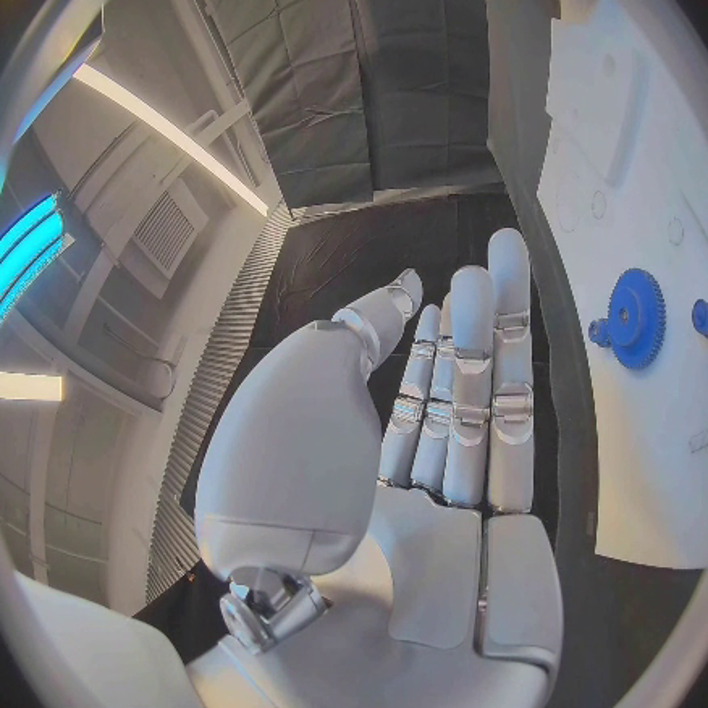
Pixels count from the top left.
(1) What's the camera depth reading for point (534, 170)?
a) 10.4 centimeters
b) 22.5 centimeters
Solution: b)
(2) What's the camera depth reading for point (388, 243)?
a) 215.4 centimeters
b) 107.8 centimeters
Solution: b)
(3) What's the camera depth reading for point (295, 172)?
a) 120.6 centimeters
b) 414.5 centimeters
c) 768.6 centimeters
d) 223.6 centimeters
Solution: a)
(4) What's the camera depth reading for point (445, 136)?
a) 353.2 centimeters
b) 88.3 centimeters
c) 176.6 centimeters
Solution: b)
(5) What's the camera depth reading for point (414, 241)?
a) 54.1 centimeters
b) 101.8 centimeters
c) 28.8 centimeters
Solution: b)
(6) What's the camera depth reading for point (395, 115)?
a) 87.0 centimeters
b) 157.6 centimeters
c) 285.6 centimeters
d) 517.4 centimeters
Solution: a)
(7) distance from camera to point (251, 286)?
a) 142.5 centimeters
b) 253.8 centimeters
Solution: a)
